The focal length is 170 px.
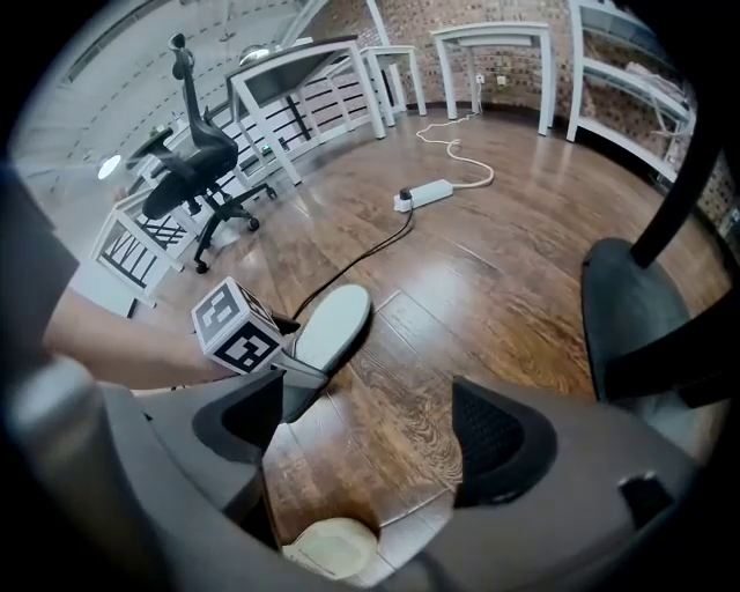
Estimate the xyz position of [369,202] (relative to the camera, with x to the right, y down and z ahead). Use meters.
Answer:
(0.005, -0.339, 0.608)

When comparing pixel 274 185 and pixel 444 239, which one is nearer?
pixel 444 239

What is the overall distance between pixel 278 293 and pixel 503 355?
581mm

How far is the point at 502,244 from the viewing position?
35.0 centimetres

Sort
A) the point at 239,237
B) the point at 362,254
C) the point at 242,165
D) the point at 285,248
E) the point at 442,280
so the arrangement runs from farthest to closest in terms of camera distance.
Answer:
1. the point at 242,165
2. the point at 239,237
3. the point at 285,248
4. the point at 362,254
5. the point at 442,280

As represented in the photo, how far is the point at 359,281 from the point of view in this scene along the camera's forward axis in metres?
0.426

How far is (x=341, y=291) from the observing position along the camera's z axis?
1.227 ft

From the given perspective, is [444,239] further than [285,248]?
No

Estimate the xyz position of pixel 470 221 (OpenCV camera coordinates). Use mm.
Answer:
(278, -198, 418)

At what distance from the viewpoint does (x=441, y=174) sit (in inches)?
23.29

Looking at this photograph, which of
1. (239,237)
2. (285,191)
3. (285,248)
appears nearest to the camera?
(285,248)

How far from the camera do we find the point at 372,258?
17.85 inches

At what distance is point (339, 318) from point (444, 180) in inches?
21.97

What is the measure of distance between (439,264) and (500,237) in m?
0.178

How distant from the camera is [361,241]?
0.506 metres

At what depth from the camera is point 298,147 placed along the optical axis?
1652mm

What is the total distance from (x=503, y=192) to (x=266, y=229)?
102.1 centimetres

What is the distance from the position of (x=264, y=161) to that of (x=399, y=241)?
7.289 feet

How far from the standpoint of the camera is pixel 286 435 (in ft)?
0.920

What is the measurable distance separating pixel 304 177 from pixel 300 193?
0.949ft

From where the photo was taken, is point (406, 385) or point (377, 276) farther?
point (377, 276)

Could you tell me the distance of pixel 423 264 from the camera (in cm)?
39.3

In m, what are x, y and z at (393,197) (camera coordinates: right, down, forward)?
(0.094, -0.352, 0.585)
